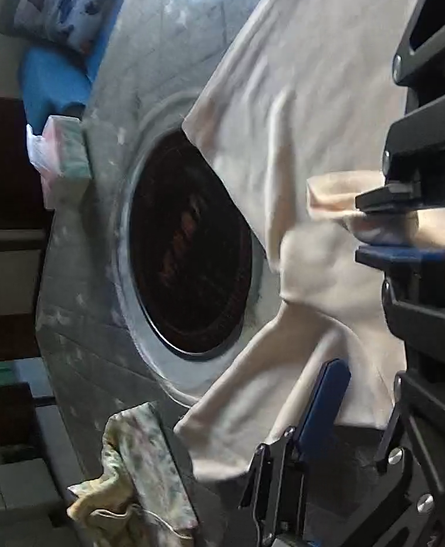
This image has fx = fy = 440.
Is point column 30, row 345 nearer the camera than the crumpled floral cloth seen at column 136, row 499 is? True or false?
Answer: false
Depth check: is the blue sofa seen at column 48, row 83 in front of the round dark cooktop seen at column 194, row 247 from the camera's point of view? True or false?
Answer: false
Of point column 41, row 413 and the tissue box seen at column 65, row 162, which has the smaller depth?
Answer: tissue box seen at column 65, row 162
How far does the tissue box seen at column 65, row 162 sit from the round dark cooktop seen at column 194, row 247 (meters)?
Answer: 0.291
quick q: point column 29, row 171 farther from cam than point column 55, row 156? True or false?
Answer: true
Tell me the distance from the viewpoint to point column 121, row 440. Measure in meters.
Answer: 0.576
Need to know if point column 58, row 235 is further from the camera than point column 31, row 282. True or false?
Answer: false
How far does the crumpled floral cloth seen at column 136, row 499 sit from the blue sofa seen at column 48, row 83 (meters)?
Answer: 1.330
